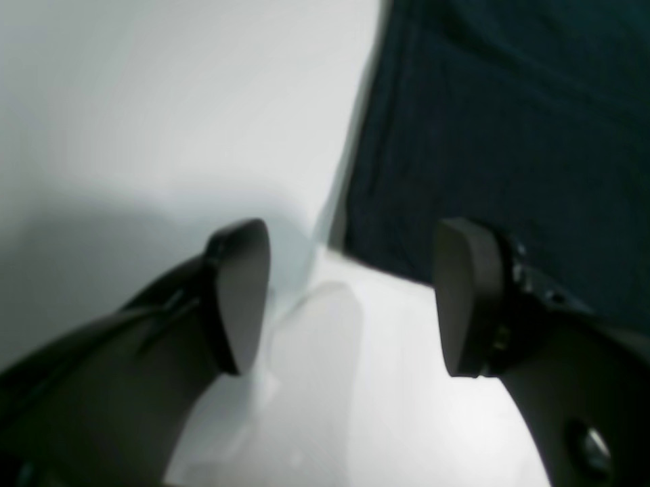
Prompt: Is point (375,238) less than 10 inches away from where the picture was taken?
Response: yes

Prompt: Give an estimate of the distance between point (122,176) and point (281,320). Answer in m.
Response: approximately 0.081 meters

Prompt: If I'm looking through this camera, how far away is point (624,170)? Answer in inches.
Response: approximately 7.5 inches

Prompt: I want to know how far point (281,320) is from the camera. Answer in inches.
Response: approximately 5.6 inches

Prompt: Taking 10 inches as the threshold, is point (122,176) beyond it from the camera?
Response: no

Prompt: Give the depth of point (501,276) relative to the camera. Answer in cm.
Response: approximately 7.6 centimeters

